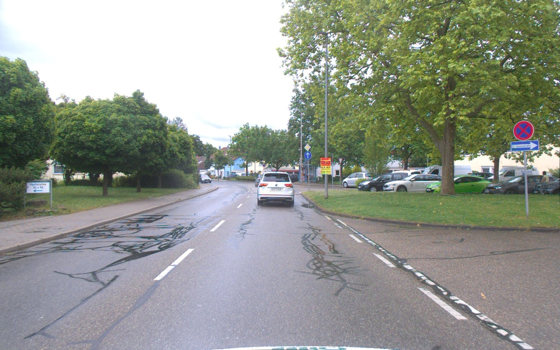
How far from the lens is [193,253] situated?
30.9 feet

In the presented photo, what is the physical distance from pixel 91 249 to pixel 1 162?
10121 millimetres

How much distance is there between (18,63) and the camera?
63.3 feet

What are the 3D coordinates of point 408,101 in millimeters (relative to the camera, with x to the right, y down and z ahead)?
(6428, -3508, 24395)

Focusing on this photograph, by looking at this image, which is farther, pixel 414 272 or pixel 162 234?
pixel 162 234

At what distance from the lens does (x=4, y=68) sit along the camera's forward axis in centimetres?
1814

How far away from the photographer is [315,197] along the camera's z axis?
2726 cm

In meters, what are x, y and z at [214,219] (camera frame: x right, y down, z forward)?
(-2.44, 1.56, 16.43)

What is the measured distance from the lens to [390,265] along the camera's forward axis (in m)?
8.53

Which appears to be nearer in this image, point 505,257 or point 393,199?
point 505,257

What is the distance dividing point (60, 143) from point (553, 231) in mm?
22727

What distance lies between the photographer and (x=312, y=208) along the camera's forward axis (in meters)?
22.3

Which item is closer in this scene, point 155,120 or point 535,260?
point 535,260

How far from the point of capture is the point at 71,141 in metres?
24.6

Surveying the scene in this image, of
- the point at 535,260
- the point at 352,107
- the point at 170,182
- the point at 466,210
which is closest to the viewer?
the point at 535,260

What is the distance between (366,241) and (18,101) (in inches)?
557

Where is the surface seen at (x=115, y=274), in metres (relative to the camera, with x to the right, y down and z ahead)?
(-2.71, 1.56, 7.58)

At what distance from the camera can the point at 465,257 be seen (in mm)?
9318

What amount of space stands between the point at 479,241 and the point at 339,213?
284 inches

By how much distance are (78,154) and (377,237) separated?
18.3 metres

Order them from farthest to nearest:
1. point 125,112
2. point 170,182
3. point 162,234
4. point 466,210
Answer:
point 170,182 → point 125,112 → point 466,210 → point 162,234

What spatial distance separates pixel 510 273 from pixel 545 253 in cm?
262

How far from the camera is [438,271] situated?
310 inches
